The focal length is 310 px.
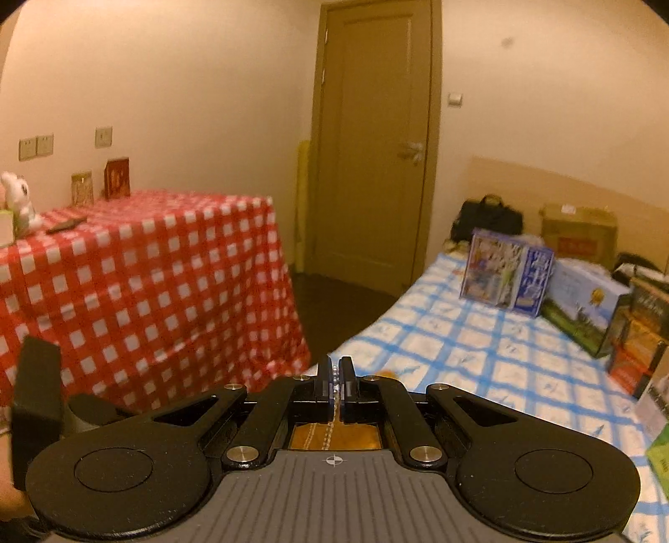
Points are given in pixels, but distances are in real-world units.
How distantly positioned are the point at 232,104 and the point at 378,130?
0.950 meters

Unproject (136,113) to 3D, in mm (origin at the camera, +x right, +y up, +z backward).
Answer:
(-943, 839, -1110)

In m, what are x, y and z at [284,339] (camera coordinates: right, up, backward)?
(-0.147, -0.158, -0.936)

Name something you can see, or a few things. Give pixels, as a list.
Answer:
- chain necklace [329, 427]

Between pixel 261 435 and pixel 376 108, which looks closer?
pixel 261 435

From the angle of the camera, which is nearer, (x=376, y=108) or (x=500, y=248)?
(x=500, y=248)

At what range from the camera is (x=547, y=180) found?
1.330m

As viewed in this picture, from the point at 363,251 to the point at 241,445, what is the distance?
216.4cm

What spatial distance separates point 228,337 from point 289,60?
6.526ft

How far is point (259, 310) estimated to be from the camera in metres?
0.889

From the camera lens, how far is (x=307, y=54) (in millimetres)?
1865

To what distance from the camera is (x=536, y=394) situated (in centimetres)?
52.9

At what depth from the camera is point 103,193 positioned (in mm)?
1092

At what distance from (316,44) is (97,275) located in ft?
7.808

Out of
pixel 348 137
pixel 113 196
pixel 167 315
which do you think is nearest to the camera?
pixel 167 315

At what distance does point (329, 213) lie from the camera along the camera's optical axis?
2.267 meters

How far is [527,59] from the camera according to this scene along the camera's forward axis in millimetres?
1175

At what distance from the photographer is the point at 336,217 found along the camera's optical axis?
224.5cm
